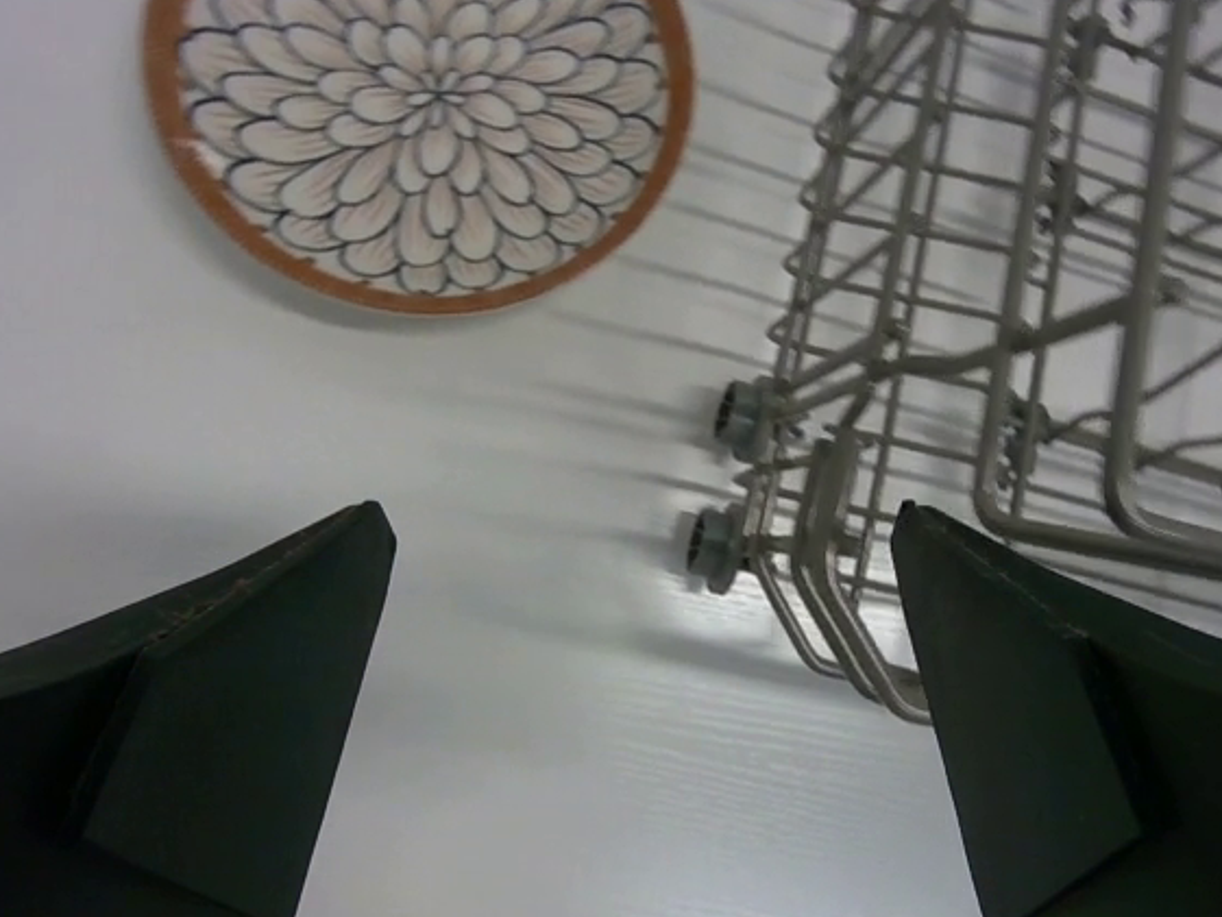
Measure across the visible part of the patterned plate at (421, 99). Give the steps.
True size ≈ 20.3 cm
Edges: (153, 105), (689, 105)
Size in pixels = 689 - 153 = 536 px
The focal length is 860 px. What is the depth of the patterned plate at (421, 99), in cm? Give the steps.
Depth = focal length * true size / size in pixels = 860 * 20.3 / 536 = 32.6 cm
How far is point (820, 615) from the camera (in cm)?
20.9
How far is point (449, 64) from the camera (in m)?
0.355
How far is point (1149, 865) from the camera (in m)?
0.072
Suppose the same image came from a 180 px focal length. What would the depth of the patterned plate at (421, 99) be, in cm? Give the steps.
Depth = focal length * true size / size in pixels = 180 * 20.3 / 536 = 6.8 cm
